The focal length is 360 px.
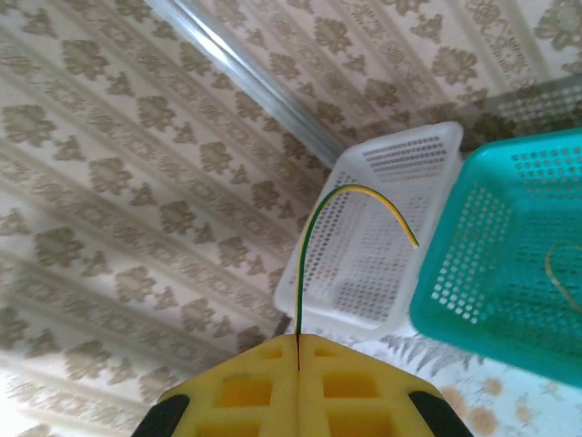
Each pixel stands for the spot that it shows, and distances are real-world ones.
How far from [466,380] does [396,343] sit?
0.111 metres

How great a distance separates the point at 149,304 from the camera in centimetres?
64.3

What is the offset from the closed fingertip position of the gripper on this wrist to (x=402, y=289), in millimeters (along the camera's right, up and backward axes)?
(132, -51, -340)

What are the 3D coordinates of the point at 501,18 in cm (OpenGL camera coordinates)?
(25.2, 24.2, -42.5)

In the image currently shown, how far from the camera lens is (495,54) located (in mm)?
468

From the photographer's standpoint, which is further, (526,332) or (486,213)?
(486,213)

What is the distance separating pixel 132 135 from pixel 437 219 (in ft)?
1.709

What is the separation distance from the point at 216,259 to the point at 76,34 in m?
0.454

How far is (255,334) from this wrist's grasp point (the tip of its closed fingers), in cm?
70.8

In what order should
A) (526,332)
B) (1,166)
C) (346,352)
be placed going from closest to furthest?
(346,352) < (526,332) < (1,166)

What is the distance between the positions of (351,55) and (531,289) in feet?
1.424

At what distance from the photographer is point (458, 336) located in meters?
0.352

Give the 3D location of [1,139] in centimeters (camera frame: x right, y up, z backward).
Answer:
(-43.6, 11.7, -52.4)

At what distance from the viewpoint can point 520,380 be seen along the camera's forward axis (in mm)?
383

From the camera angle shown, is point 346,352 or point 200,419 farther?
point 346,352

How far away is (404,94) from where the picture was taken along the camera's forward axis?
60.7 cm

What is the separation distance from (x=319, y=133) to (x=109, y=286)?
20.88 inches

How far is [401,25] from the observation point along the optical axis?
19.49 inches

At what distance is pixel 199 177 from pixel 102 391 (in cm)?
41.2

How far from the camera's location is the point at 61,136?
1.854 feet

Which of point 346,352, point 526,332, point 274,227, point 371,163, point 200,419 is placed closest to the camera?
point 200,419

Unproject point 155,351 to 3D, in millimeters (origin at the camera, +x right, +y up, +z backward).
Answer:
(-255, -245, -648)

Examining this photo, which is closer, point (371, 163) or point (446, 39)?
point (446, 39)

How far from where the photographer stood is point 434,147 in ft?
1.899

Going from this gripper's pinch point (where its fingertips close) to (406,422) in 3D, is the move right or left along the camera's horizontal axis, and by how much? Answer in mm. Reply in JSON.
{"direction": "right", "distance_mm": 17}

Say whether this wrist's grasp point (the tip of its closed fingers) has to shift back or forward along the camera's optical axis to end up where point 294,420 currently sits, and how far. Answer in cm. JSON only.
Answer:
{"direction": "back", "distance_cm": 3.7}

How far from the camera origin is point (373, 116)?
694 millimetres
